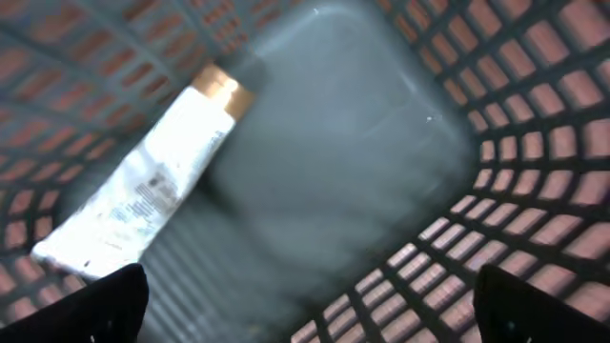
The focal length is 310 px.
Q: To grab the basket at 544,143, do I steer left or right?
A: right
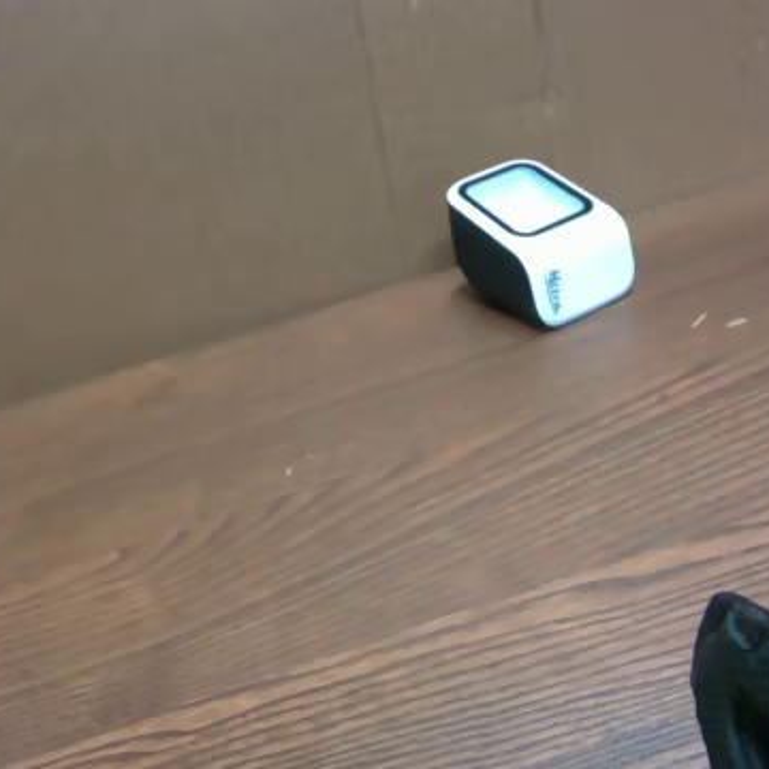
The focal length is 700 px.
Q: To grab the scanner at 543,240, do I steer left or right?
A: right
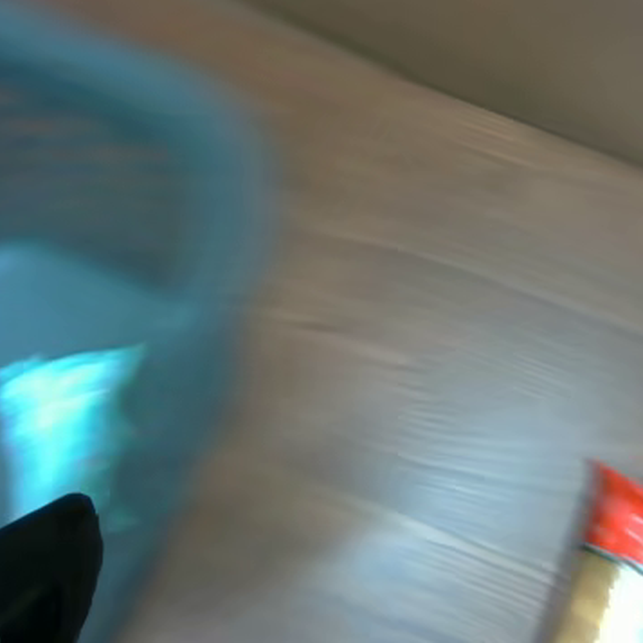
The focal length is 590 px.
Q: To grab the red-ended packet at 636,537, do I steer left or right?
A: right
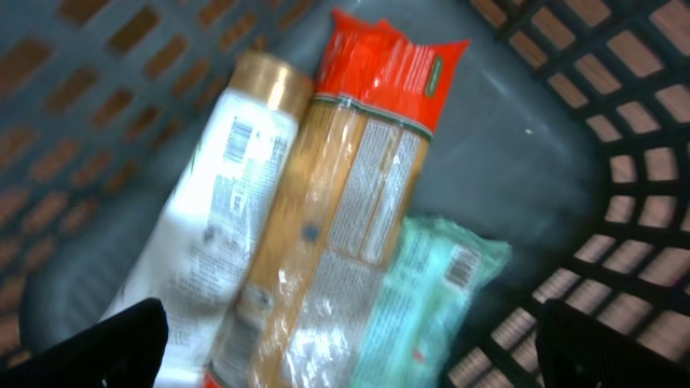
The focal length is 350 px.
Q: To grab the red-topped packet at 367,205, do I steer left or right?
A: right
